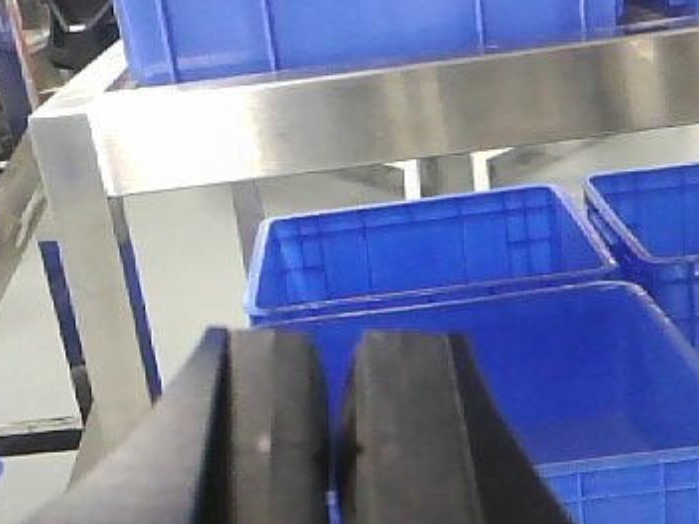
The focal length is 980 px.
- camera range to the spot at pixel <323, 291> (metres): 1.42
- the spot at pixel <682, 204> range from camera (metres): 1.37
- the spot at pixel <36, 439> depth (from camera) (metres): 1.45
- nearest to cam (the spot at pixel <269, 491>|the spot at pixel <694, 250>): spot at pixel <269, 491>
